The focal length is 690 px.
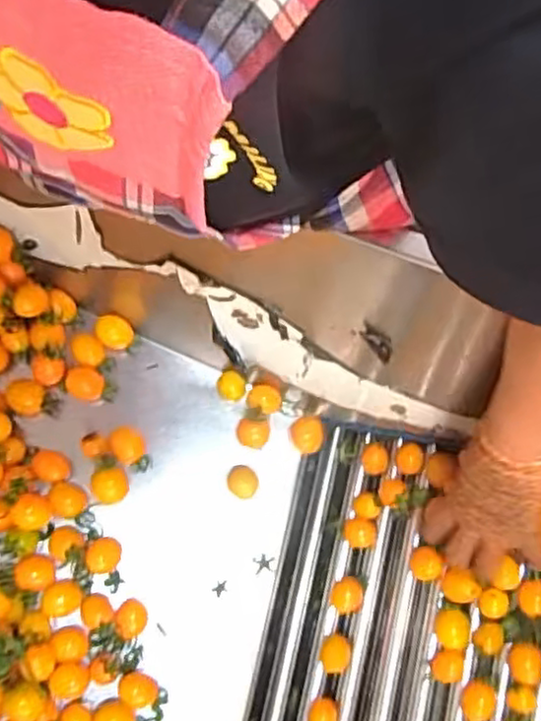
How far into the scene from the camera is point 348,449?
0.66 m

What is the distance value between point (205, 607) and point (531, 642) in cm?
27.7

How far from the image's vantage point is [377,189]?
41.9 cm

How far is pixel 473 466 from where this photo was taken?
49.9 cm

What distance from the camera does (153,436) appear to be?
0.62 m

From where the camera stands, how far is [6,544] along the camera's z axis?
0.56 metres

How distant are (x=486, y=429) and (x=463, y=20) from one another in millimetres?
359

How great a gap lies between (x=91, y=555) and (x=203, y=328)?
24.2 cm

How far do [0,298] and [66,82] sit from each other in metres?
0.39

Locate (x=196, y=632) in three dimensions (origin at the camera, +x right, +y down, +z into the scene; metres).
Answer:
(-0.061, 0.237, 0.569)

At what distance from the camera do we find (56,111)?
0.23 m

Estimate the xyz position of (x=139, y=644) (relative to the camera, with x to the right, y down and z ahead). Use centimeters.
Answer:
(-10.8, 24.2, 55.9)

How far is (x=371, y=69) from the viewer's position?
178 millimetres

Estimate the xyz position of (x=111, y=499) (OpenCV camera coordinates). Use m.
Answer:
(-0.129, 0.121, 0.568)

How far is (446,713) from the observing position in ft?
1.82

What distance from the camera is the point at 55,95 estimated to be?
0.22 m

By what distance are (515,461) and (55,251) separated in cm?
38.4

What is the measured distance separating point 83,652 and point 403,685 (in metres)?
0.28
